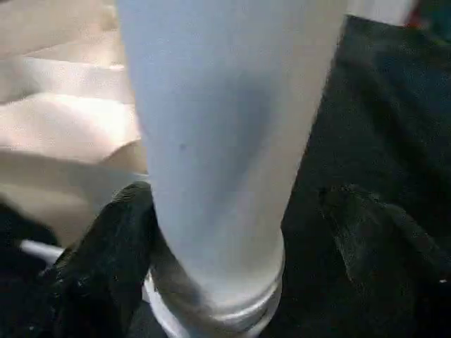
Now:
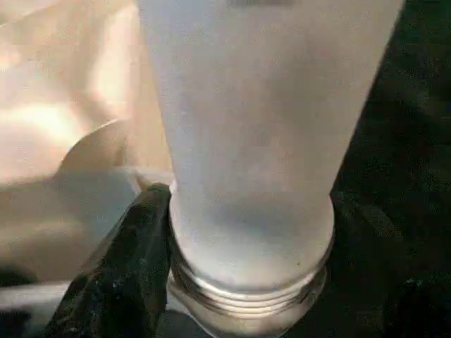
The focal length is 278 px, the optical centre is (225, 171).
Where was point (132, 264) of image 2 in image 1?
on the gripper
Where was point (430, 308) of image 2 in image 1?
out of view
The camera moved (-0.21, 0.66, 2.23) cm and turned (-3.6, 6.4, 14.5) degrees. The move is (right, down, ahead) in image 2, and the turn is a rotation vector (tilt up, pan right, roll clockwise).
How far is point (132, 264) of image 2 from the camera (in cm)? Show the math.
In image 1: it moves with the camera, so can't triangulate
Depth by eye ≈ 6.2 cm
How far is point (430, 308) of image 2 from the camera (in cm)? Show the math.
In image 1: out of view, so can't triangulate
Depth by eye ≈ 5.6 cm
